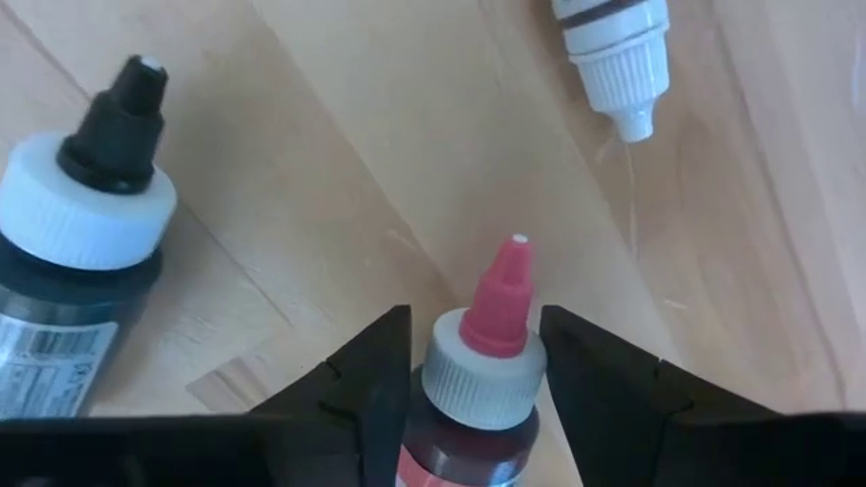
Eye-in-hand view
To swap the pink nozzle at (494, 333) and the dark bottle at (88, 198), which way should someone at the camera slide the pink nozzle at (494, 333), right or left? left
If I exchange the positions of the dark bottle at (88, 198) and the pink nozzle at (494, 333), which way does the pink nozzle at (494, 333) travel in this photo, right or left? left
